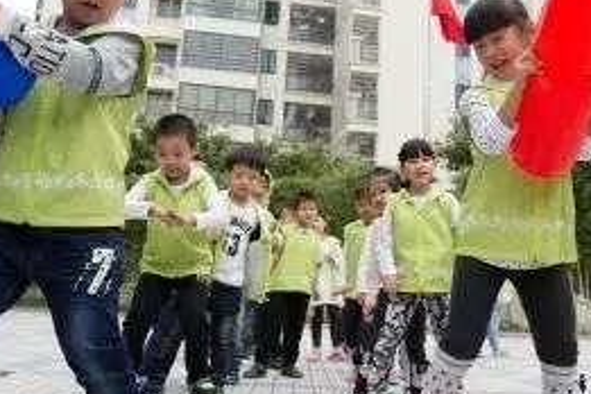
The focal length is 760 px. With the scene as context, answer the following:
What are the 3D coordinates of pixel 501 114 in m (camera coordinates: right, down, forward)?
(0.69, -0.28, 2.45)

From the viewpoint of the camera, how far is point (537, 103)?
2.31m

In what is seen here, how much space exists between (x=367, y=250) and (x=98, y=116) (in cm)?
339

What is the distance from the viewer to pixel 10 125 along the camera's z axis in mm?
2457

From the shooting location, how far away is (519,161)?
2.54 meters

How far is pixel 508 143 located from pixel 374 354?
255cm

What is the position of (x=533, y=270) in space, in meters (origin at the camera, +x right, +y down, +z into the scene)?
(0.86, 0.26, 2.72)

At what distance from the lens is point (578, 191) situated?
17.6 meters

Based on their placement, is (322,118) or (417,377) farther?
(322,118)

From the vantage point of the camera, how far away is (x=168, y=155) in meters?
4.31

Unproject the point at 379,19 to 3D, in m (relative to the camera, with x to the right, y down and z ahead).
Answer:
(3.58, -7.55, 31.25)

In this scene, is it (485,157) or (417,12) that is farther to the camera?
(417,12)

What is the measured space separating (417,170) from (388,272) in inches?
31.7

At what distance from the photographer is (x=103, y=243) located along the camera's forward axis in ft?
8.10

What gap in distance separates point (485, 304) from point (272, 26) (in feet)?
102

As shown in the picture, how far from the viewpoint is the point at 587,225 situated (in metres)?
17.0

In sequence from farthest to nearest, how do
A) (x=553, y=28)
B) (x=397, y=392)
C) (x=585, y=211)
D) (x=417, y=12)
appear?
1. (x=417, y=12)
2. (x=585, y=211)
3. (x=397, y=392)
4. (x=553, y=28)

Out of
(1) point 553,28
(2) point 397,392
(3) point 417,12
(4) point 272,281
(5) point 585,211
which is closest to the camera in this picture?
(1) point 553,28

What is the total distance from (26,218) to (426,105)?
27.0 m

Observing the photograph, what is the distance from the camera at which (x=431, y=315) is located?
15.0 feet

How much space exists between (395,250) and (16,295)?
2611 mm

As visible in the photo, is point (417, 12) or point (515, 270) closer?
point (515, 270)

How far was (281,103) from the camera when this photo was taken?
32108mm
